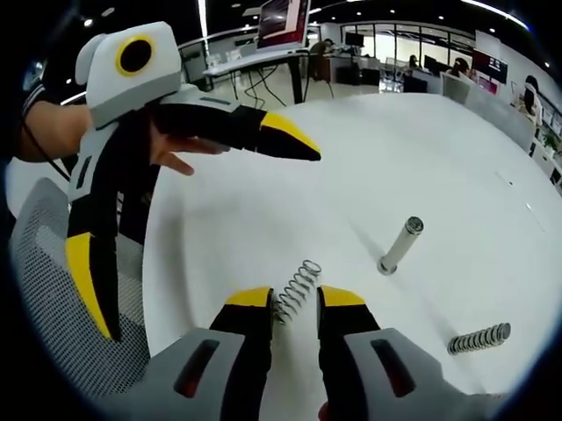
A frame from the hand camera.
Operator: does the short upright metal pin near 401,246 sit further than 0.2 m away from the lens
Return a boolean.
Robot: false
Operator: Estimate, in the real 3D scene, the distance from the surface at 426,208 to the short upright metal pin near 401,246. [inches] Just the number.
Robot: 4.0
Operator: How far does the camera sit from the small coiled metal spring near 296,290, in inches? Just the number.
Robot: 5.0
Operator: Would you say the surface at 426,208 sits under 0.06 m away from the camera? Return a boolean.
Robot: false
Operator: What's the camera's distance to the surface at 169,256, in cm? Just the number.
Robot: 15.9
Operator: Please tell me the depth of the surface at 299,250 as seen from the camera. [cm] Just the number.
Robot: 15.1
